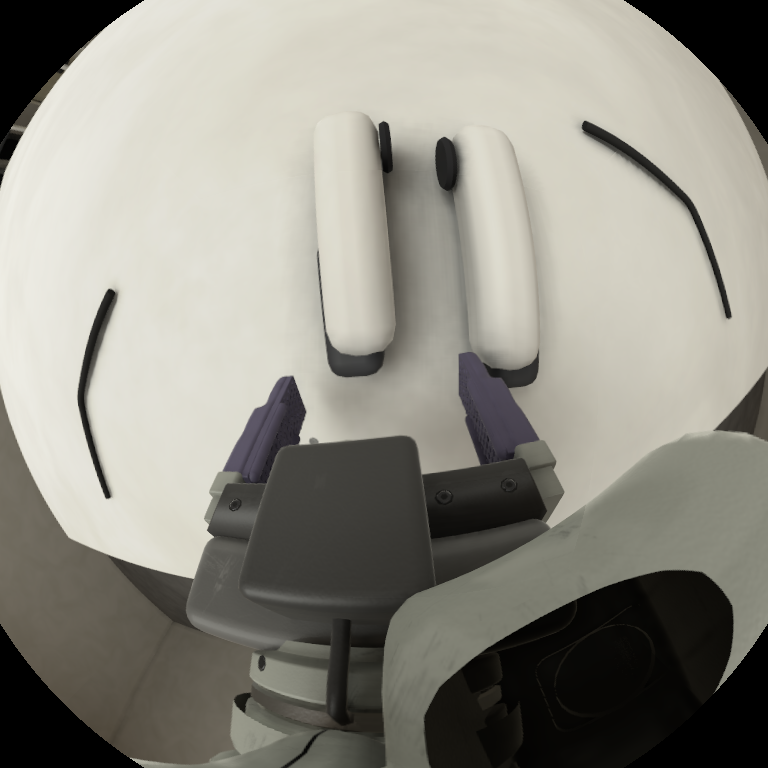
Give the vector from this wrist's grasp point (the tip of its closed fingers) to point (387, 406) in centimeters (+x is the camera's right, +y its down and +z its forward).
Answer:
(0.6, 1.7, 4.4)

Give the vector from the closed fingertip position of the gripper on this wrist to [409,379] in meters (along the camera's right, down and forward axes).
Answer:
(0.022, -0.003, 0.037)

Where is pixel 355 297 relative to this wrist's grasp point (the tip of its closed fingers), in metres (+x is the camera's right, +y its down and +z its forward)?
(-0.010, -0.043, -0.027)

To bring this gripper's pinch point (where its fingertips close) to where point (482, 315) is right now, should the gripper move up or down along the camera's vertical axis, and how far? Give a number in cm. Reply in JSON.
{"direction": "up", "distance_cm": 3.8}

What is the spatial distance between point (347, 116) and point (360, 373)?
0.510 ft

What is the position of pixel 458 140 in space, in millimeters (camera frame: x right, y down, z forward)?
(43, -142, 110)

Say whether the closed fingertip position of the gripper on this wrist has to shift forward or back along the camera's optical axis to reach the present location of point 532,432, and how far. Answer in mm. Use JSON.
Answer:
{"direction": "back", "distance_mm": 69}

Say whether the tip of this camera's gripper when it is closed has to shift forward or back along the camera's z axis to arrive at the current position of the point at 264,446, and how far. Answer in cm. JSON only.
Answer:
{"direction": "back", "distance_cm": 5.3}

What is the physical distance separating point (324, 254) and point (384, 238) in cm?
3.3

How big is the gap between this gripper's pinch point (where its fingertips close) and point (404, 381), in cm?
4.2

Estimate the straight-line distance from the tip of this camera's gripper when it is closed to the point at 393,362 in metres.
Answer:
0.039

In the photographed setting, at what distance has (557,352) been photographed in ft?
0.610

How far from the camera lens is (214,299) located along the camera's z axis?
18.1 cm

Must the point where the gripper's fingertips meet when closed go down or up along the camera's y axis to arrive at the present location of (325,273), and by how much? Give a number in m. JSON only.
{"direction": "up", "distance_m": 0.058}

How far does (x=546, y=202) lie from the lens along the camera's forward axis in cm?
15.3

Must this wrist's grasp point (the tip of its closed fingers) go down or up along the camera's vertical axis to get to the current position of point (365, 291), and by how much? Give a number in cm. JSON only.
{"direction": "up", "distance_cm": 4.6}

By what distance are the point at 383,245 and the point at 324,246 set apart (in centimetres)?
3.1

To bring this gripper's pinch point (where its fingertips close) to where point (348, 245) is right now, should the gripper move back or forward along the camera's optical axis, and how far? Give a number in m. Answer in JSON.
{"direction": "back", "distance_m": 0.035}

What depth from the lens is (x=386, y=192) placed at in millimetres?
158

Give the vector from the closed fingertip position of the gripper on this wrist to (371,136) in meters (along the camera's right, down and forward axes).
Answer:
(-0.003, -0.140, -0.049)
